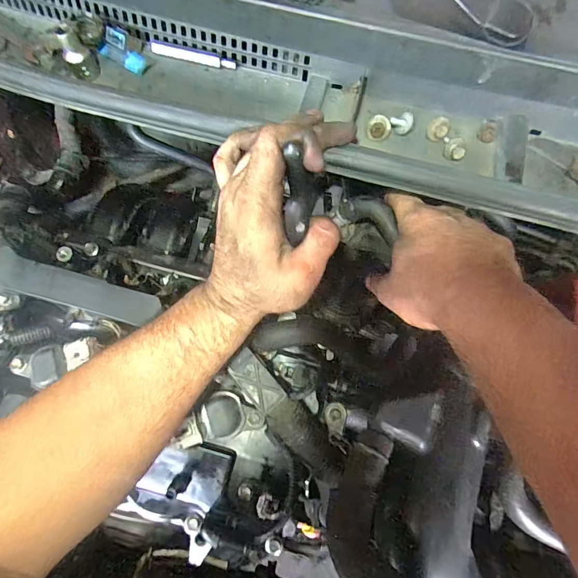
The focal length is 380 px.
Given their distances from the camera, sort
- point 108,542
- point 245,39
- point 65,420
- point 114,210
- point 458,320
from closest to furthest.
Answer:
point 458,320
point 65,420
point 245,39
point 108,542
point 114,210

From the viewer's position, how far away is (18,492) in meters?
0.214

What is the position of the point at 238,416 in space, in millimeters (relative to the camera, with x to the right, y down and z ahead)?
(-44, 113, 338)

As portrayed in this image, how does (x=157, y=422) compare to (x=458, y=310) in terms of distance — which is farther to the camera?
(x=157, y=422)

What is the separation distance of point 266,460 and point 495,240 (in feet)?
0.884

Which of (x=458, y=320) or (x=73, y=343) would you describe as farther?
(x=73, y=343)

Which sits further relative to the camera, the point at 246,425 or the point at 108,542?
the point at 108,542

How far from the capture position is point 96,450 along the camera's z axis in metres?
0.227

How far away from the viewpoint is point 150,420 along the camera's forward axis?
0.788 feet

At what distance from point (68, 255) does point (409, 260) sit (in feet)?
1.083

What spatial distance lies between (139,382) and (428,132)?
0.278 metres

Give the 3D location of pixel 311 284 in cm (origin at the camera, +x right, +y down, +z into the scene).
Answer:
(1.4, -0.3, 23.6)

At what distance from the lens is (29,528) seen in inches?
8.31

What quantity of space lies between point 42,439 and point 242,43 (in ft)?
1.048

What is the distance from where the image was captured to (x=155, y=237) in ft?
1.696

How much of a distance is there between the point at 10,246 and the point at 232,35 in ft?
0.898

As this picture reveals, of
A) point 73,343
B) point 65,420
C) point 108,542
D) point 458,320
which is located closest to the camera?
point 458,320

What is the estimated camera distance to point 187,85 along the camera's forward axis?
1.053 ft

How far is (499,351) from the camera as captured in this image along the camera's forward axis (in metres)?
0.189

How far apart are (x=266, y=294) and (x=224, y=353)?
0.169ft

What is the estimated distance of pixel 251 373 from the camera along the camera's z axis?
1.000ft

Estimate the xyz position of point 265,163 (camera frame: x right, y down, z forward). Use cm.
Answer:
(-1.4, -7.3, 22.2)

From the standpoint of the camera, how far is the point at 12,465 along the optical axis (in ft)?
0.718
